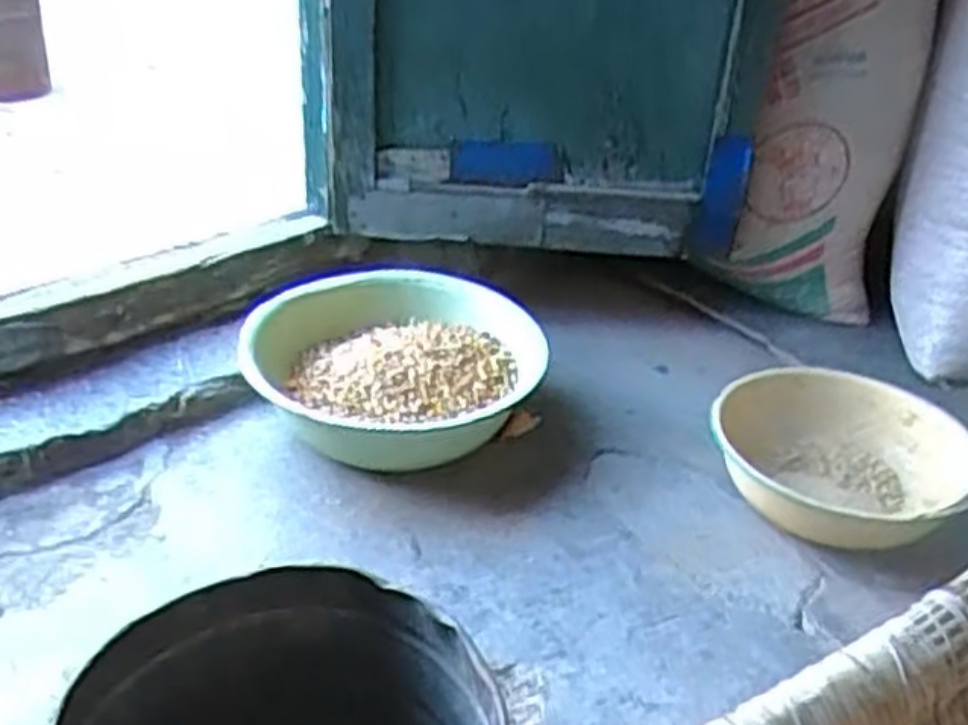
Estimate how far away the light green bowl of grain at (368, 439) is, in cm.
121.7
